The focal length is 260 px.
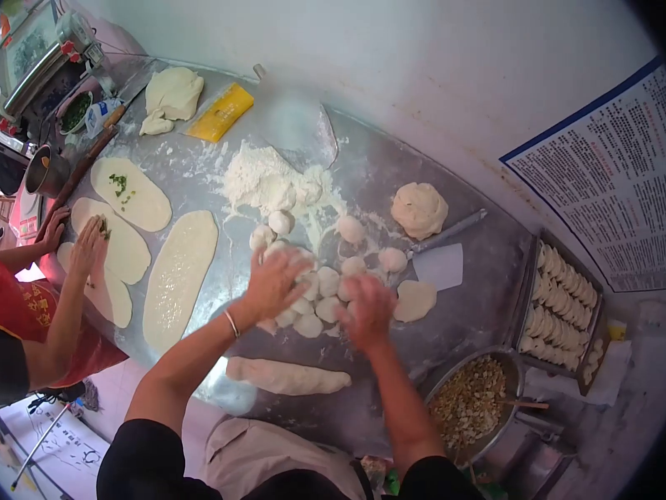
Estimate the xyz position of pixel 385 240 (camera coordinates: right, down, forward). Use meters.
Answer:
(0.119, -0.022, 0.575)

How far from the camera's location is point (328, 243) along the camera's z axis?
0.553 metres

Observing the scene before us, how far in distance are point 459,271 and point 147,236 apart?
755mm

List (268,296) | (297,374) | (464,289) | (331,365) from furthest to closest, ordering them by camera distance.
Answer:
(464,289) → (331,365) → (297,374) → (268,296)

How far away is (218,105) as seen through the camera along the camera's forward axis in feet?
1.669

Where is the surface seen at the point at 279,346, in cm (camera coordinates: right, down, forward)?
(-11.1, 20.7, 51.4)

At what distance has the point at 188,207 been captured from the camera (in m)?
0.499

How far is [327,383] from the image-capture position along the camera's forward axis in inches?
19.48

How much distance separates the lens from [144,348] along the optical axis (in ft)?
1.463

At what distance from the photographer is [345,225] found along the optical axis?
54.7 centimetres

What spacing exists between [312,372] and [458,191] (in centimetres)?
57.1

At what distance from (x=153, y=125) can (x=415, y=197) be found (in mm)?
645

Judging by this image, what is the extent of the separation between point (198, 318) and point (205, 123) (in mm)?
449

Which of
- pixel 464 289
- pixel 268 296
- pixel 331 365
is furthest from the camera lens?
pixel 464 289

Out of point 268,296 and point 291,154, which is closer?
point 268,296

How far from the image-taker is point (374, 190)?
22.73 inches

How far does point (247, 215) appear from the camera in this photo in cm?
52.8

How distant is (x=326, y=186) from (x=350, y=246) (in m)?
0.142

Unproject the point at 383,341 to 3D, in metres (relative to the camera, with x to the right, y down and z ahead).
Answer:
(0.096, 0.169, 0.452)

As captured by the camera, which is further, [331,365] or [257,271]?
[331,365]

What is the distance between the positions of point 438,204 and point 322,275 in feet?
1.009

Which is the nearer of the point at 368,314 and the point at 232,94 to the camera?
the point at 368,314

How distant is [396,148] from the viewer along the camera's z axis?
23.31 inches
